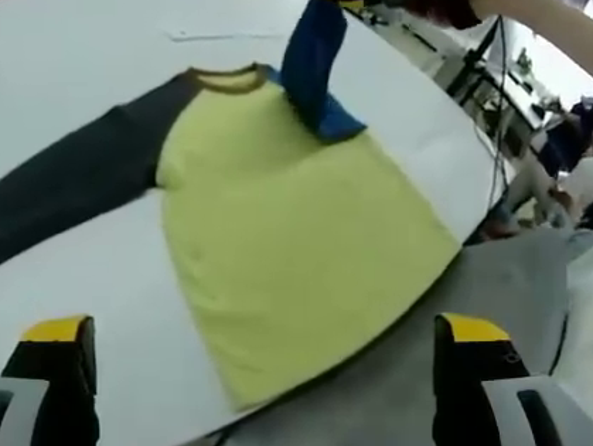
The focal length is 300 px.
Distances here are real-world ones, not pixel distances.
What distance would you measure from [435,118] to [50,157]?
29.49 inches

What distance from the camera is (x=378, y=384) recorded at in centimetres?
27.5

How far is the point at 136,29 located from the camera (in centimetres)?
44.2

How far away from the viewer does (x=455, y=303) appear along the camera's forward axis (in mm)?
363

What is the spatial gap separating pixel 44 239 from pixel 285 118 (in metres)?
0.354

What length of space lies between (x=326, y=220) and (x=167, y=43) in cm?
43.2

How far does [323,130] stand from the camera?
42.9cm

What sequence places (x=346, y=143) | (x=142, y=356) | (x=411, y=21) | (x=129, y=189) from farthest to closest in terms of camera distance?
(x=411, y=21), (x=346, y=143), (x=129, y=189), (x=142, y=356)

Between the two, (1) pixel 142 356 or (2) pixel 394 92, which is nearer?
(1) pixel 142 356

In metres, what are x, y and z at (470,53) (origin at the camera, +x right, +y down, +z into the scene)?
(0.648, -0.576, 0.814)

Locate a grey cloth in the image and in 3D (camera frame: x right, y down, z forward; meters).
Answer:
[421, 412], at (0.145, 0.215, 0.267)

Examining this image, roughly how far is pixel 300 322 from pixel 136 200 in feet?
0.670

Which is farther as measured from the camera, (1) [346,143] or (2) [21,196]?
(1) [346,143]

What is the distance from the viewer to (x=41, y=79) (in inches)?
11.78

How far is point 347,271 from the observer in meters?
0.324

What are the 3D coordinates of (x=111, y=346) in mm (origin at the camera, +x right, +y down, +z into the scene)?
(-149, 108, 200)

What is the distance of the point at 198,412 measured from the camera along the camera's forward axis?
0.658ft

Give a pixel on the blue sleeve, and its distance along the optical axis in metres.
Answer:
(316,67), 0.345 metres

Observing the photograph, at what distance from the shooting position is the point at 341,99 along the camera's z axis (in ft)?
1.686
